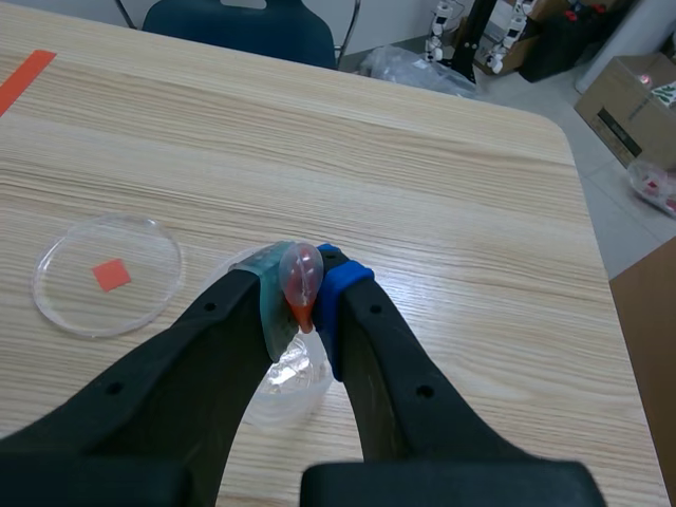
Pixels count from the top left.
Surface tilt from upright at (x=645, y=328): 2 deg
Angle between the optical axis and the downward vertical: 33 deg
